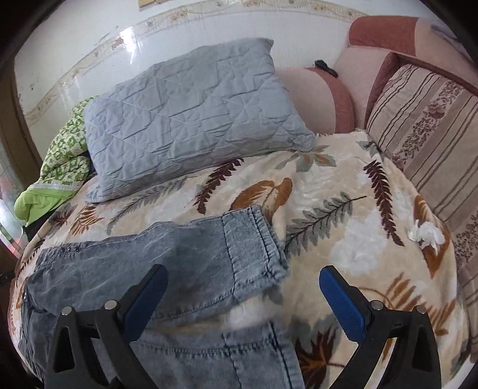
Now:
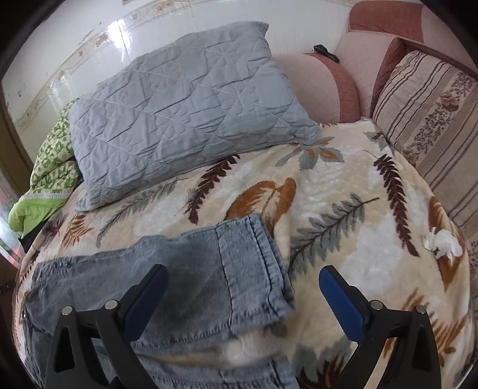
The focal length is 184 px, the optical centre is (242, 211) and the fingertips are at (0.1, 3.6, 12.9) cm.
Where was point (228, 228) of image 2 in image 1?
[232, 216]
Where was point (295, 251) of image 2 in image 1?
[290, 236]
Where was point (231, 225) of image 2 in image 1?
[235, 213]
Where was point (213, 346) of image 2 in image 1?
[216, 315]
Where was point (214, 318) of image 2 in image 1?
[218, 290]
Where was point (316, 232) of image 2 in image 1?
[309, 223]
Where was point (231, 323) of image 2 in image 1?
[233, 290]
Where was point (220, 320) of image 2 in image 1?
[223, 291]
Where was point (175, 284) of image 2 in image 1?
[185, 261]
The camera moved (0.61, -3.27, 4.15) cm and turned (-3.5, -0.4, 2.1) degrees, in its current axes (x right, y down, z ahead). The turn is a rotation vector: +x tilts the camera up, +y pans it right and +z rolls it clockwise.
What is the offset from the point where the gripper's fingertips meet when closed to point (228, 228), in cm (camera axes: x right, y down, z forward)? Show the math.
In image 1: (232, 216)
Lens distortion: small
With the camera's turn undone = (232, 216) rotated by (3.5, 0.4, -2.1) degrees = (233, 205)
Disparity in y = 205 - 228 = -23 px
Pixels from centre = 205 - 211 = -6 px
Depth = (focal length × move down - pixels from centre × move ahead) / disparity = (184 × (-3.27) - (-6) × 4.15) / (-23) = (-601.68 - (-24.9)) / (-23) = -576.78 / (-23) = 25.1 cm
Right of the camera = (x - centre x) × depth / focal length = (228 - 242) × 25.1 / 184 = -1.9 cm
Down from the camera = (y - centre y) × depth / focal length = (228 - 211) × 25.1 / 184 = 2.3 cm
From the fingertips = (right, down, depth) - fingertips = (-1.9, 2.3, 25.1) - (0.1, 3.6, 12.9) = (-2.0, -1.3, 12.2) cm
Would the fingertips close on that exact spot? no
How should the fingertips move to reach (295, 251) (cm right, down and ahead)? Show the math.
In image 1: (290, 236)
Lens distortion: small
With the camera's turn undone = (290, 236) rotated by (3.5, 0.4, -2.1) degrees = (292, 223)
Disparity in y = 223 - 251 = -28 px
Pixels from centre = 223 - 211 = 12 px
Depth = (focal length × move down - pixels from centre × move ahead) / disparity = (184 × (-3.27) - 12 × 4.15) / (-28) = (-601.68 - 49.8) / (-28) = -651.48 / (-28) = 23.3 cm
Right of the camera ≈ 7.0 cm
Down from the camera ≈ 5.3 cm
From the fingertips = (right, down, depth) - fingertips = (7.0, 5.3, 23.3) - (0.1, 3.6, 12.9) = (6.9, 1.7, 10.4) cm
Would the fingertips close on that exact spot? no
